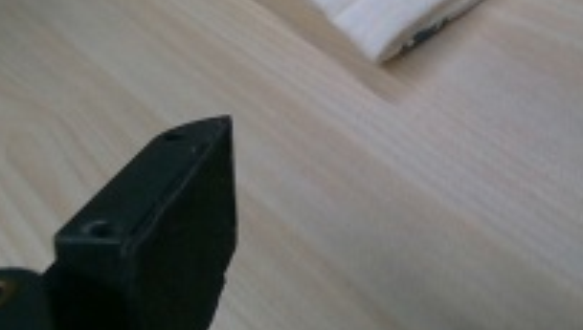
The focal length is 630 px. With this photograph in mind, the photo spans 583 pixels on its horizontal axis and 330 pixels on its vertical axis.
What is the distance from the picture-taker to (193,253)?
0.08m

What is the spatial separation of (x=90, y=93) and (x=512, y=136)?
135 mm

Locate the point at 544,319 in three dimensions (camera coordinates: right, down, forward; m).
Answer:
(0.054, 0.033, 0.129)

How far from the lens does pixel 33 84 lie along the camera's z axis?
224 mm

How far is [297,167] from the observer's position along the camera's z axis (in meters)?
0.17

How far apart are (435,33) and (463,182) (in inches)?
1.93

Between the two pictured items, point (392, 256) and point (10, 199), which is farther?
point (10, 199)

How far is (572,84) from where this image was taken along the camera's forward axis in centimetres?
15.2

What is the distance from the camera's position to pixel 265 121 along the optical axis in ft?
0.59

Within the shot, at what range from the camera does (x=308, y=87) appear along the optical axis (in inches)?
7.15

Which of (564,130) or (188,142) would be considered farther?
(564,130)

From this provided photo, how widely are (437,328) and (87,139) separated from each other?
122 mm

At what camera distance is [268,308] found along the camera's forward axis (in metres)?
0.15

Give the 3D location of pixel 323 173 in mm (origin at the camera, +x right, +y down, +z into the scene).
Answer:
(9, 2, 166)

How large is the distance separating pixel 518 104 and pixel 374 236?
5.0 centimetres

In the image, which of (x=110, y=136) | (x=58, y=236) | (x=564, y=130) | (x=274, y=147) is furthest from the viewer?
(x=110, y=136)

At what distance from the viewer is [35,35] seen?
237 millimetres

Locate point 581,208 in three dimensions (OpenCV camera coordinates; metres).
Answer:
(0.066, 0.010, 0.137)

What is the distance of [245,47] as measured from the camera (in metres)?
0.20

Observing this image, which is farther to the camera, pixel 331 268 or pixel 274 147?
pixel 274 147

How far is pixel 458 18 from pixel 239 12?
73 mm

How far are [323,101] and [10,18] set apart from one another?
5.48 inches

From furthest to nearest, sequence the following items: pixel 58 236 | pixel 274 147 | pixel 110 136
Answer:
pixel 110 136 > pixel 274 147 > pixel 58 236
